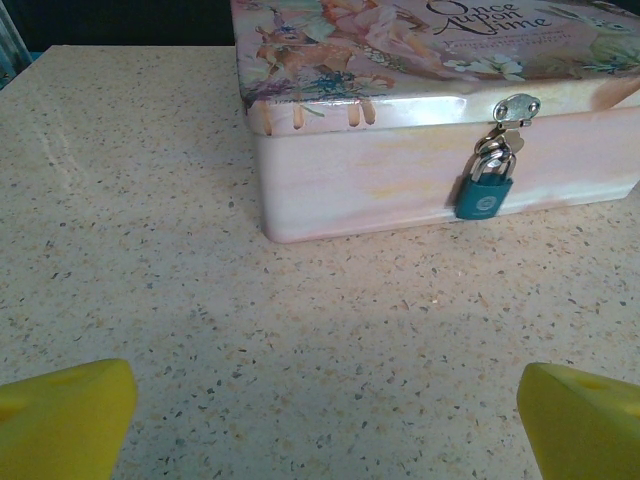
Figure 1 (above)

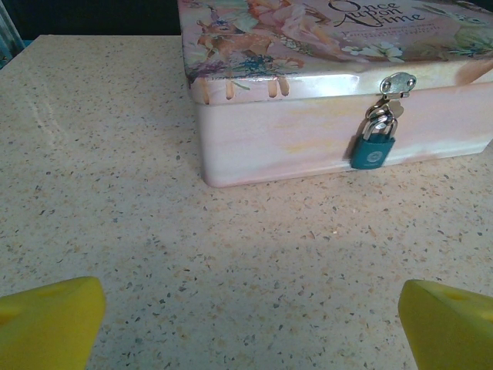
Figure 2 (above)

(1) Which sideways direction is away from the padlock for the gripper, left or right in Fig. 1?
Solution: left
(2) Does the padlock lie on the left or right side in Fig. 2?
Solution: right
